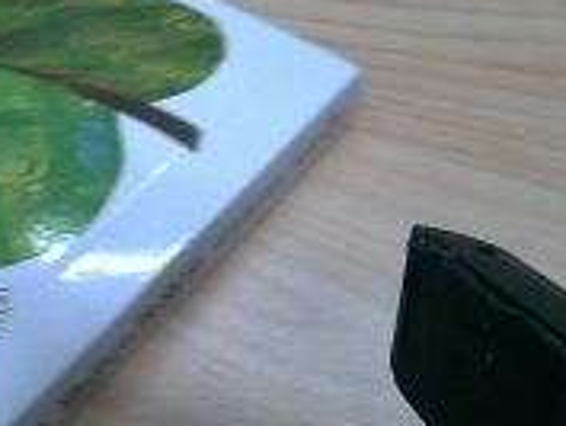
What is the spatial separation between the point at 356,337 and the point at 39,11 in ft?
0.36

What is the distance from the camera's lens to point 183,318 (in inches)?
5.41

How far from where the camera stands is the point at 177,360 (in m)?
0.13

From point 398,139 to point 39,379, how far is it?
95 millimetres

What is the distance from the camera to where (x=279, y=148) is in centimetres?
14.8

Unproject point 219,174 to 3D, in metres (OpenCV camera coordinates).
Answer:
(-0.013, -0.008, 0.143)

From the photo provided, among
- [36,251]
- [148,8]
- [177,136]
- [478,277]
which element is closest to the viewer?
[478,277]

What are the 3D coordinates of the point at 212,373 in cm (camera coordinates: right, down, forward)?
(-1.3, 3.0, 13.1)

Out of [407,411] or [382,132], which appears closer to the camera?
[407,411]

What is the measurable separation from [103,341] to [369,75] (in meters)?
0.09

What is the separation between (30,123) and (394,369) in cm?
9.3

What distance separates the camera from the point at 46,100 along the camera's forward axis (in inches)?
5.94

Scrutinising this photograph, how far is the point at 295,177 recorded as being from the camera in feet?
0.52

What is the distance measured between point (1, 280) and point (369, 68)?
4.08 inches

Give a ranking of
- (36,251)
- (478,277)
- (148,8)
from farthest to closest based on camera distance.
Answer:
(148,8) → (36,251) → (478,277)

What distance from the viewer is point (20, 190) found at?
131 mm

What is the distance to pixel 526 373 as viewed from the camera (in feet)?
0.26

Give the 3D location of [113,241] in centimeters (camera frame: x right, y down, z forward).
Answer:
(-3.3, 0.6, 13.3)

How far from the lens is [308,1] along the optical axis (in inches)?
7.51

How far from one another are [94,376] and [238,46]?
0.08 metres

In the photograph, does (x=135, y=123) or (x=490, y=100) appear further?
(x=490, y=100)

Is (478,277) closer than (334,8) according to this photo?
Yes

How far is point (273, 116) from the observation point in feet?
0.50
